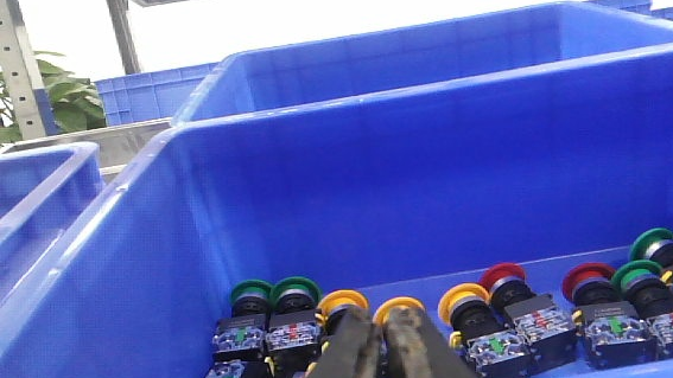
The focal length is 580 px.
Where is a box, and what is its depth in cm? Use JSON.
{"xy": [286, 76], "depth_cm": 70.2}
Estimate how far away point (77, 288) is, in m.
0.247
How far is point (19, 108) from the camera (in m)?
1.147
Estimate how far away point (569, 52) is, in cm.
68.8
